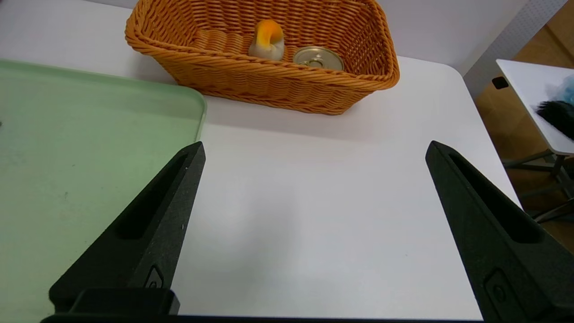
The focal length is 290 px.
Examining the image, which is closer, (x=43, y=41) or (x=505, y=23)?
(x=43, y=41)

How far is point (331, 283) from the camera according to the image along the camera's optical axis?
10.50 inches

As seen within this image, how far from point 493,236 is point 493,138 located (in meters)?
1.89

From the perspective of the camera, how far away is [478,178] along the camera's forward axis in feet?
0.32

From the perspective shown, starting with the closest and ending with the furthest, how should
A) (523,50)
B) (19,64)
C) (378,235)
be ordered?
1. (378,235)
2. (19,64)
3. (523,50)

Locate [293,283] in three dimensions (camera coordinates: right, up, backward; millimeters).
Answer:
(3, -106, -261)

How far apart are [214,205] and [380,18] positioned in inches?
12.76

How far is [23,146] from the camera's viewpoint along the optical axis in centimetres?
29.1

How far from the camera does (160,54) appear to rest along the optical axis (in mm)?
282

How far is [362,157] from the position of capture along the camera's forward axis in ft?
1.19

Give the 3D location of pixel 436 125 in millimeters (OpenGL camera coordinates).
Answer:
(215, 58, -424)

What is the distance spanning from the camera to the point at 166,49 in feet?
0.94

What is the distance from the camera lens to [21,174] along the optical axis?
274 mm

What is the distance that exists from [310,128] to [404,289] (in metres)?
0.21

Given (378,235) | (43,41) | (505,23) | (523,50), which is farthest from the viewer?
(523,50)

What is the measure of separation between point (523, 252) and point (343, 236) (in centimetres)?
22.9

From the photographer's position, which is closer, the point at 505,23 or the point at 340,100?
the point at 340,100

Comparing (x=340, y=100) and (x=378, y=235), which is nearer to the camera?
(x=378, y=235)

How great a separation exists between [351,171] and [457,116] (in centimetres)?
22.2

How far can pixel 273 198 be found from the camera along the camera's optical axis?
1.013 feet

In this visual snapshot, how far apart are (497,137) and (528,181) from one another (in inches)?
11.15

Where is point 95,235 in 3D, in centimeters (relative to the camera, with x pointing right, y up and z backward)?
(-17.1, -6.2, -25.5)

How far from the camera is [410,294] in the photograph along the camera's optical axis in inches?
10.79
